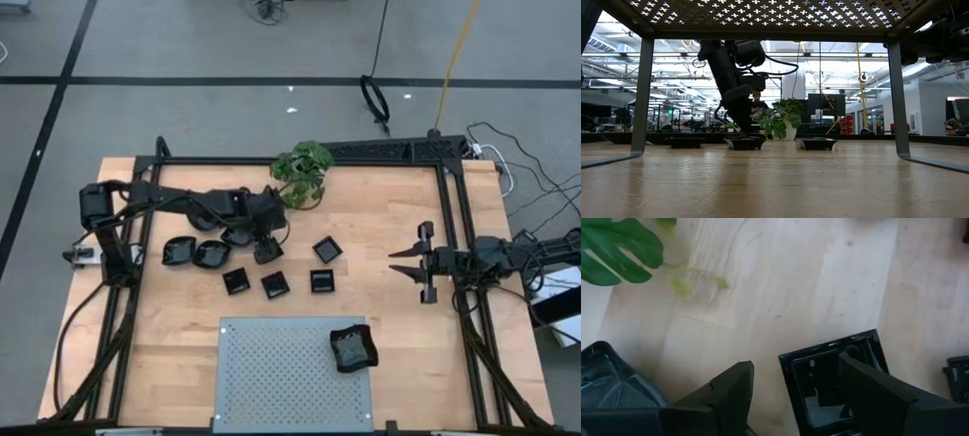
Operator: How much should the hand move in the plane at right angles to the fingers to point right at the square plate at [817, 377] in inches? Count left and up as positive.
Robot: [-0.6, -0.4]
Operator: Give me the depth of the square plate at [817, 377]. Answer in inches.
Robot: 4.5
